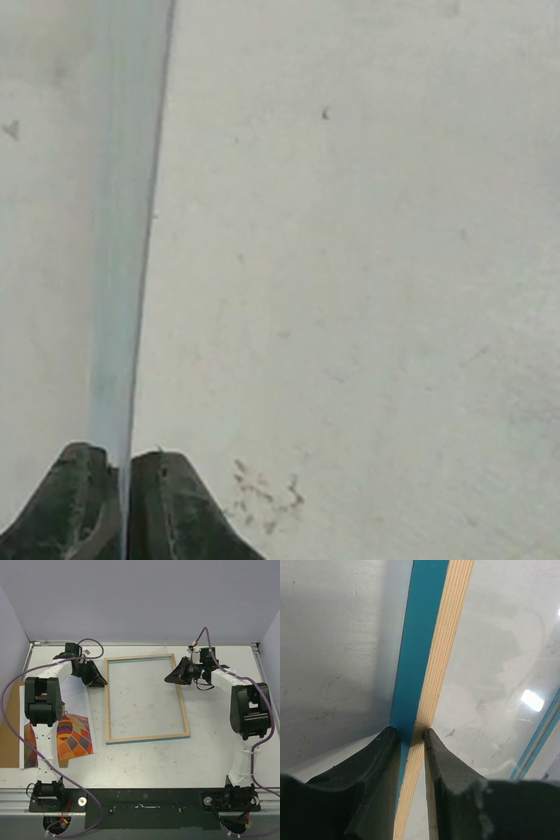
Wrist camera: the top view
Q1. Distance, the spot at (215, 118) to the spot at (346, 549) (mm)?
A1. 111

Q2. Estimate how far from the lens the spot at (215, 118) is. (in mm)
A2. 255

Q3. Can you measure the spot at (499, 266) to the spot at (199, 95) (mm)?
A3. 95

Q4. The spot at (499, 266) — depth (mm)?
A4. 201

Q5. i need the depth for the spot at (63, 293)
(in mm)
A5. 325

Q6. I'd like to know which is nearer the camera: the spot at (346, 549) or the spot at (70, 420).
A6. spot at (346, 549)

Q7. Guess how far the spot at (349, 304) is from the lens. (in mm)
A7. 231

